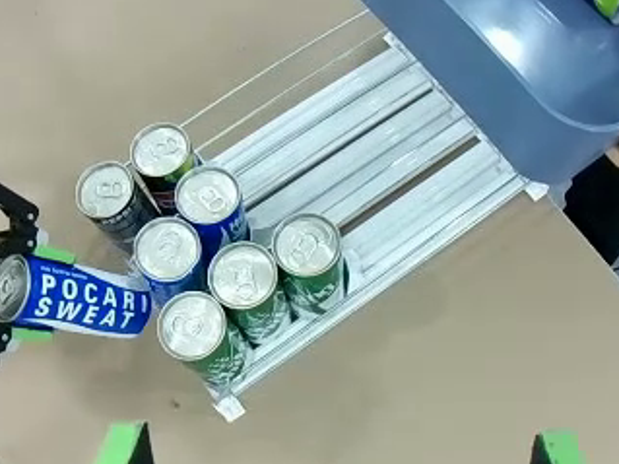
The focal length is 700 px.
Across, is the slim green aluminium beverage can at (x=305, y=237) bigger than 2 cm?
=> yes
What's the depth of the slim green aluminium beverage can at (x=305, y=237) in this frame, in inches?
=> Its depth is about 20.5 in.
